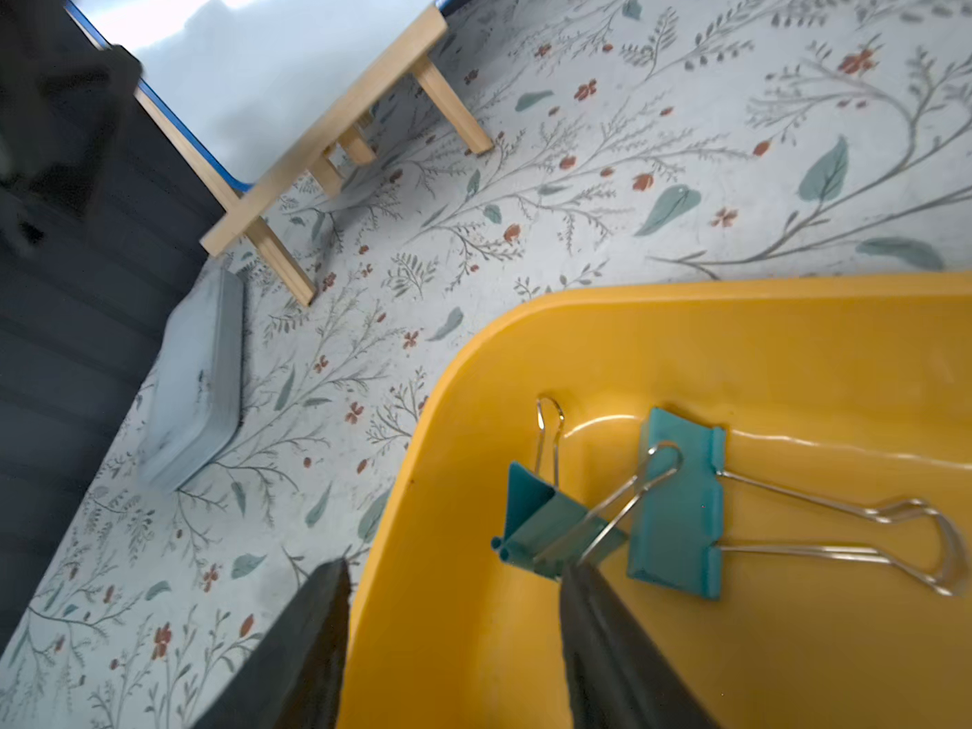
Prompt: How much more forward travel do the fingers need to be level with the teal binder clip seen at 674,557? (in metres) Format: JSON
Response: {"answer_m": 0.038}

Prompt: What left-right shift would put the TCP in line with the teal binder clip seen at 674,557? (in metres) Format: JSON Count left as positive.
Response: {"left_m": -0.067}

